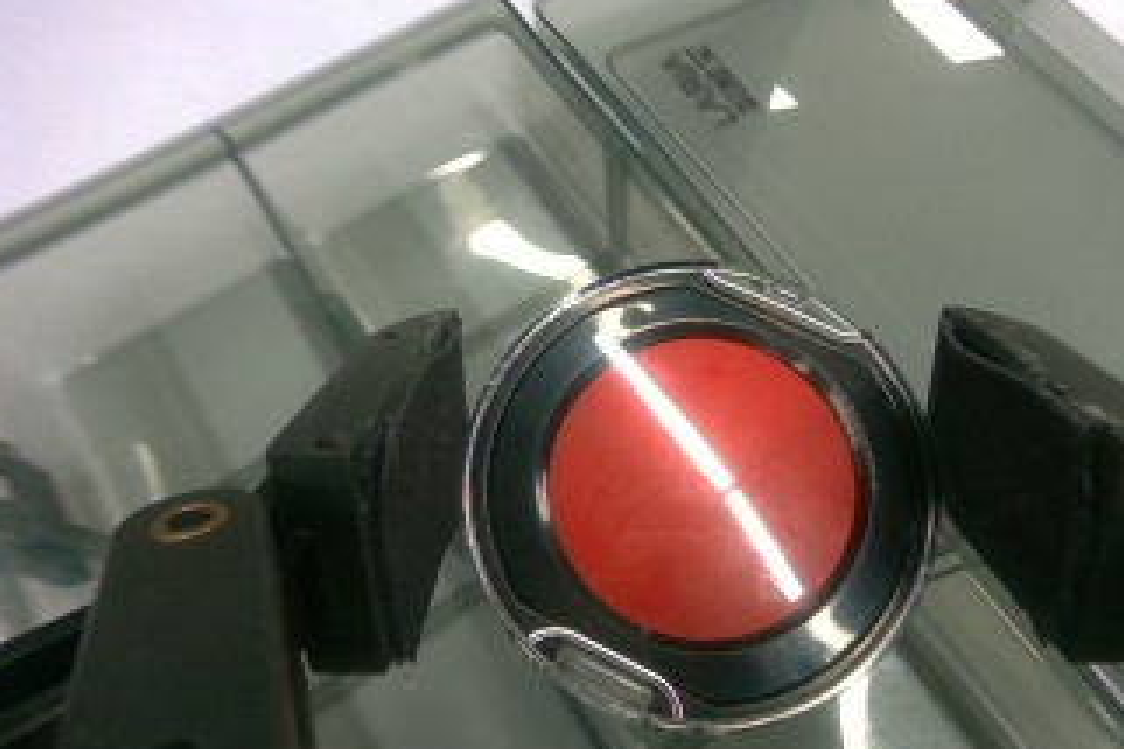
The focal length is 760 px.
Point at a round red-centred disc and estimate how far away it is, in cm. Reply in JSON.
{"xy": [698, 467], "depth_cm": 8.8}
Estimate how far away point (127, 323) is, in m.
0.18
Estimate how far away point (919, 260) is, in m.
0.19
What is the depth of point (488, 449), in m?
0.09
